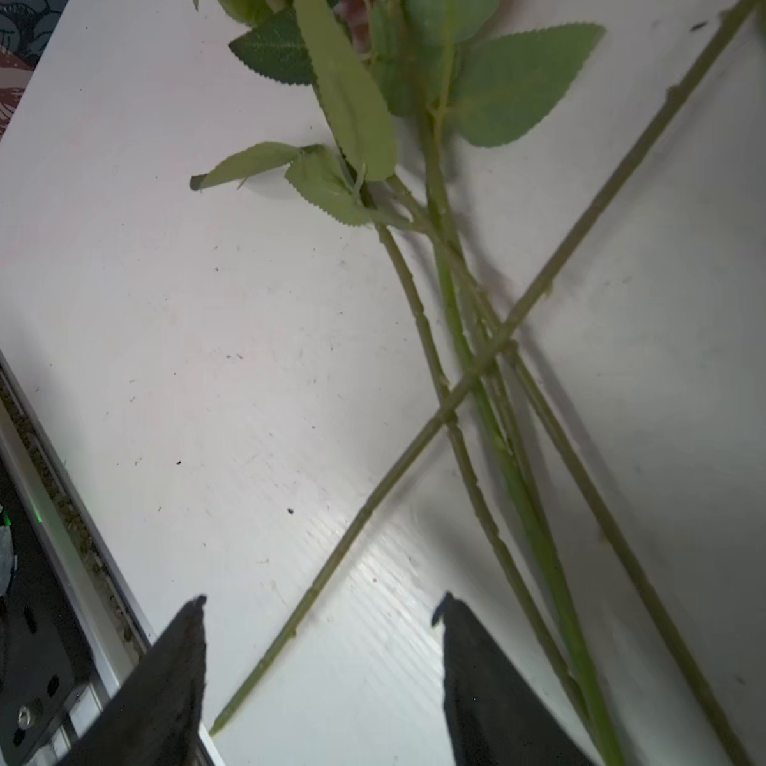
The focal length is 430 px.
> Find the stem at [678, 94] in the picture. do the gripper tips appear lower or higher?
lower
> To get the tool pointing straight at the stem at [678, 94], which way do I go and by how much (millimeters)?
113 millimeters right, then 101 millimeters up
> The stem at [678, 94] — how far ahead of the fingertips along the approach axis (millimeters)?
about 94 millimeters
